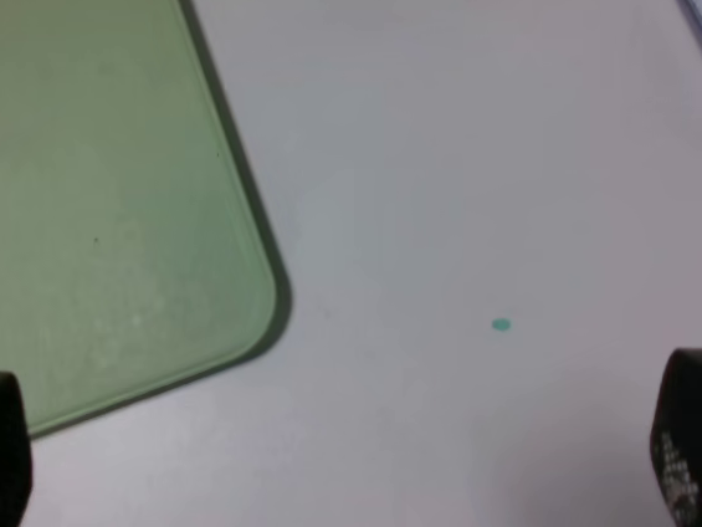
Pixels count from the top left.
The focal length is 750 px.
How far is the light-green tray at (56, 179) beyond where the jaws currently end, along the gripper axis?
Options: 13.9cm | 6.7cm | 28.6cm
28.6cm
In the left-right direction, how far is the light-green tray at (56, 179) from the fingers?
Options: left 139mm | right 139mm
left 139mm
